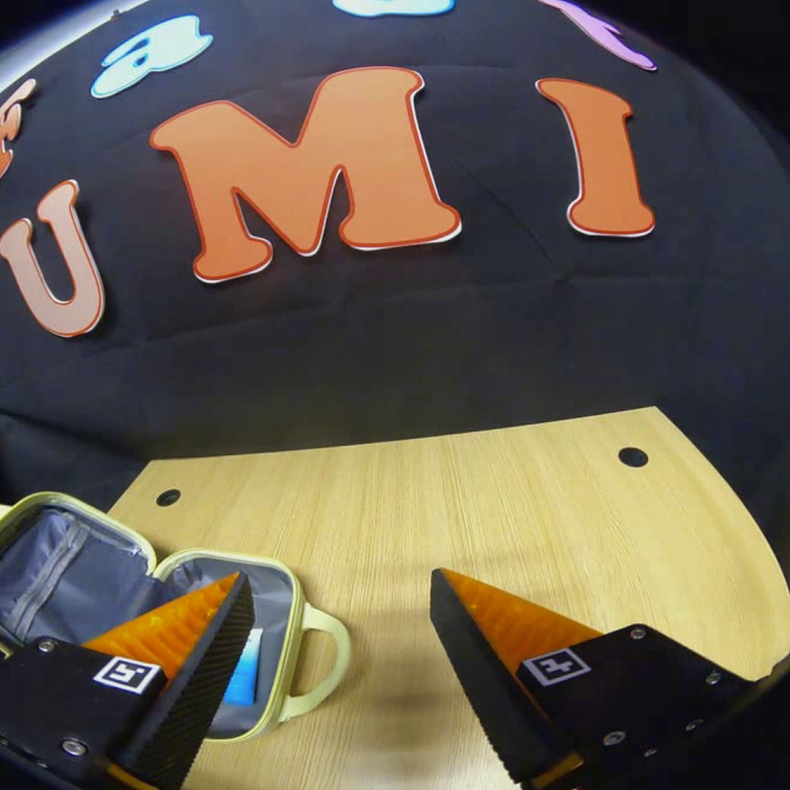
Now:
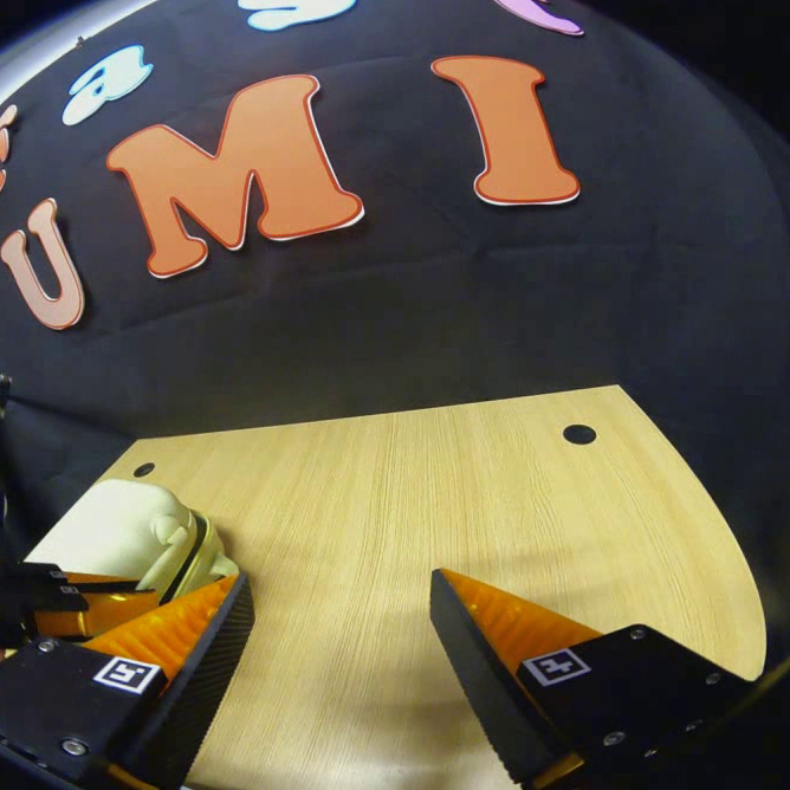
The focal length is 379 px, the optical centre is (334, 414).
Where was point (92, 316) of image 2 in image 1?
[112, 323]
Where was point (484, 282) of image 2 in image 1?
[562, 309]
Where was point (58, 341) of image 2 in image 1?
[65, 350]
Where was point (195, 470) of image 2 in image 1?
[233, 497]
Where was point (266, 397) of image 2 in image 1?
[317, 420]
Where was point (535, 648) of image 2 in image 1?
on the gripper
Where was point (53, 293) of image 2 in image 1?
[64, 295]
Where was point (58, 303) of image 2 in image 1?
[69, 306]
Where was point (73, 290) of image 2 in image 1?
[91, 291]
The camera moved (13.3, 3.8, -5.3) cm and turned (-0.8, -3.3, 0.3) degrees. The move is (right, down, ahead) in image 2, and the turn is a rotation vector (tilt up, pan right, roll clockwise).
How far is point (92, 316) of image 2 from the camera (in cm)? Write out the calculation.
Match in image 1: (112, 323)
Lens distortion: too large to triangulate
Depth by eye ≈ 59.0 cm
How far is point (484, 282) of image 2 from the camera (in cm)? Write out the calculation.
Match in image 1: (562, 309)
Lens distortion: too large to triangulate
Depth by eye ≈ 47.4 cm
